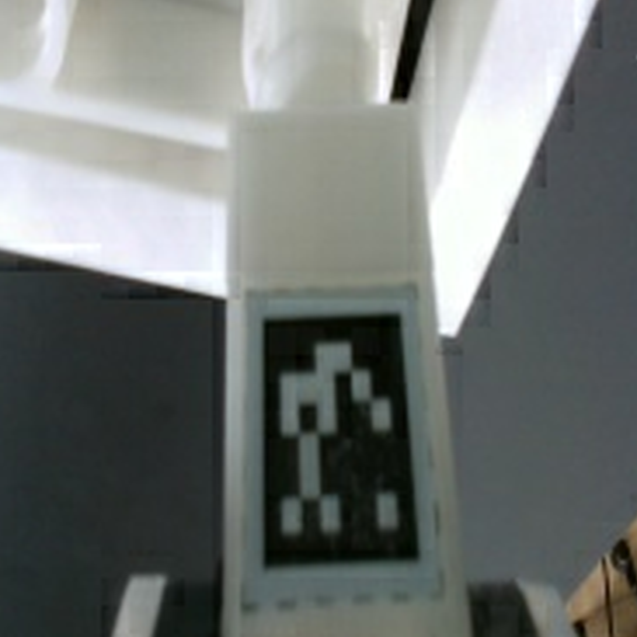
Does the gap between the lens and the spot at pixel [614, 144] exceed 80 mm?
yes
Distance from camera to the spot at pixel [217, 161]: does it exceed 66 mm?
yes
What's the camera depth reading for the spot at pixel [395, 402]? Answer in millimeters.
around 75 mm
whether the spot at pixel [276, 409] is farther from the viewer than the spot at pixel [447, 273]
no
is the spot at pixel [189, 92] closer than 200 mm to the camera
yes
